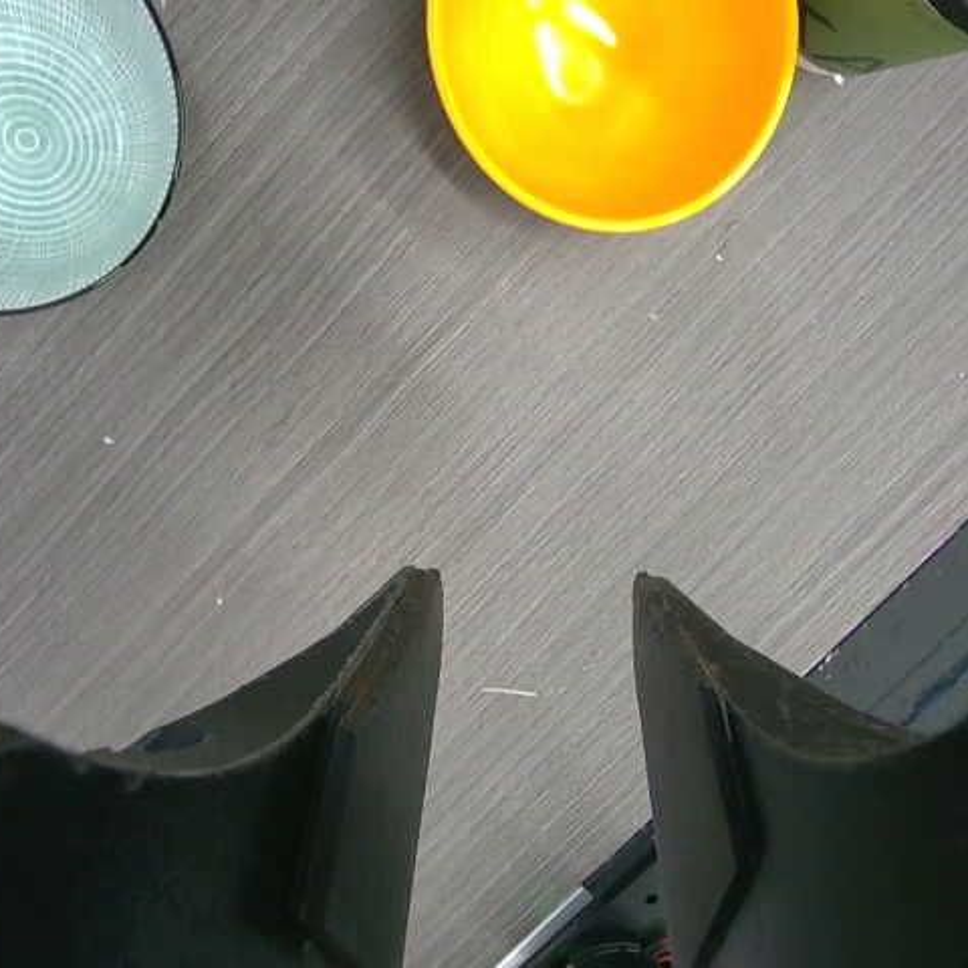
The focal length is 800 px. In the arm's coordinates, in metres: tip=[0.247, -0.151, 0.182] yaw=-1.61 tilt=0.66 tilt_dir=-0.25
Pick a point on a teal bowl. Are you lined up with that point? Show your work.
Teal bowl: at (41, 101)
Where the gripper would land, going straight down: (467, 437)
Error right in the image ≈ -0.133 m
Error up in the image ≈ 0.114 m
Image right, in the arm's axes = (cos(yaw), sin(yaw)) = (cos(-1.61), sin(-1.61)) = (-0.039, -0.999)
Image up, in the arm's axes = (-sin(yaw), cos(yaw)) = (0.999, -0.039)
Move = error right · image right + error up · image up = -0.133 · (-0.039, -0.999) + 0.114 · (0.999, -0.039) = (0.119, 0.128) m
Target = tip + move = (0.247, -0.151) + (0.119, 0.128) = (0.366, -0.023) m
Length of the move = √(0.119² + 0.128²) = 0.175 m
Lined up (within 0.02 m)? 0.175 ≥ 0.02, so no
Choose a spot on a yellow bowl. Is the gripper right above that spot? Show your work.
Yellow bowl: at (616, 111)
Where the gripper would land, going straight down: (467, 437)
Error right in the image ≈ 0.051 m
Error up in the image ≈ 0.117 m
Image right, in the arm's axes = (cos(yaw), sin(yaw)) = (cos(-1.61), sin(-1.61)) = (-0.039, -0.999)
Image up, in the arm's axes = (-sin(yaw), cos(yaw)) = (0.999, -0.039)
Move = error right · image right + error up · image up = 0.051 · (-0.039, -0.999) + 0.117 · (0.999, -0.039) = (0.115, -0.056) m
Target = tip + move = (0.247, -0.151) + (0.115, -0.056) = (0.362, -0.207) m
Length of the move = √(0.115² + (-0.056)²) = 0.128 m
Lined up (within 0.02 m)? 0.128 ≥ 0.02, so no
